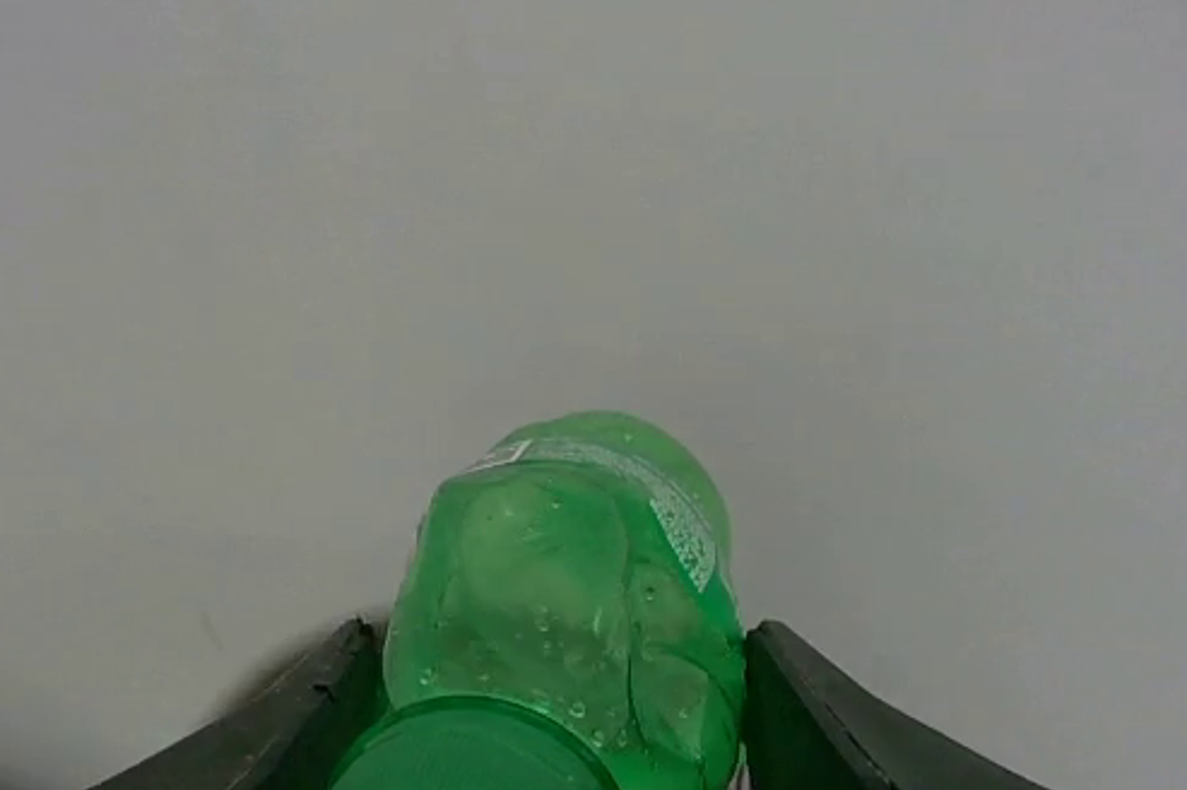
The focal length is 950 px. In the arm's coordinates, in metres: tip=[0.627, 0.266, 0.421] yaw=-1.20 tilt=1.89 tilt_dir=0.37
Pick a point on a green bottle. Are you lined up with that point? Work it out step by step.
Green bottle: at (569, 581)
Where the gripper would land if it went straight down: (563, 645)
Offset right in the picture ≈ 0.002 m
Offset up in the picture ≈ -0.022 m (measured parallel to the ground, though from here the point appears above the landing spot)
Picture right, in the arm's axes = (cos(yaw), sin(yaw)) = (cos(-1.20), sin(-1.20)) = (0.362, -0.932)
Picture up, in the arm's axes = (-sin(yaw), cos(yaw)) = (0.932, 0.362)
Move = offset right × picture right + offset up × picture up = 0.002 × (0.362, -0.932) + (-0.022) × (0.932, 0.362) = (-0.020, -0.010) m
Target = tip + move = (0.627, 0.266) + (-0.020, -0.010) = (0.607, 0.256) m
Distance to move = √((-0.020)² + (-0.010)²) = 0.022 m
Lined up (within 0.02 m)? 0.022 ≥ 0.02, so no
